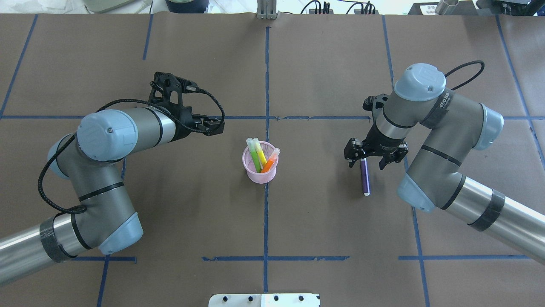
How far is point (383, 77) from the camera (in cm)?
95.1
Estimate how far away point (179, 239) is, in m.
0.77
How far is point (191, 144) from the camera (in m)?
0.86
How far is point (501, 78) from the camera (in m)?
0.96
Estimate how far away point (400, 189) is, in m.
0.57
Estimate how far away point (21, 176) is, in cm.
82.3
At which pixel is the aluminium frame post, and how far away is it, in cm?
(266, 9), 99.4 cm
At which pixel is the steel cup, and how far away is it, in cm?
(444, 7), 107.4 cm
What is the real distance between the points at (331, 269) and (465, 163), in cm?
49.0
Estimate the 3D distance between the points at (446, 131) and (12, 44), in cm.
129.2
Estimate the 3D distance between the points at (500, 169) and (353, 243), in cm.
48.9
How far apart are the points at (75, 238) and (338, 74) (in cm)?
80.8
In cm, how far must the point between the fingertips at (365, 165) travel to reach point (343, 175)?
6.5
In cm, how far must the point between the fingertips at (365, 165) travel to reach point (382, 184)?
7.6
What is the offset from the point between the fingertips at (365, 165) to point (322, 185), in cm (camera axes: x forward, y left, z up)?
1.2, 11.7, -5.6
